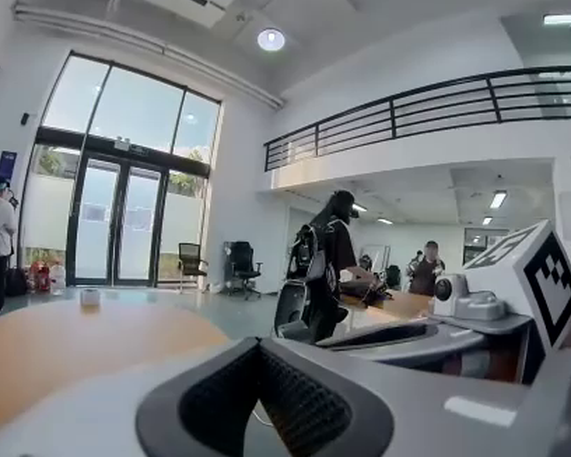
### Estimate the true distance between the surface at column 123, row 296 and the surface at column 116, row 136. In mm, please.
I'd say 2808 millimetres.

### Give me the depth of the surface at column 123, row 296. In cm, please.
It's 262.0 centimetres away.

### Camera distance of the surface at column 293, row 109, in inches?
The depth is 175.2 inches.

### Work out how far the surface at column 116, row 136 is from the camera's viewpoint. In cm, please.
Somewhere near 288.3 centimetres.

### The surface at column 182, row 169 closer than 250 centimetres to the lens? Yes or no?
No.

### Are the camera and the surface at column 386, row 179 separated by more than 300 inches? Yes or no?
No.

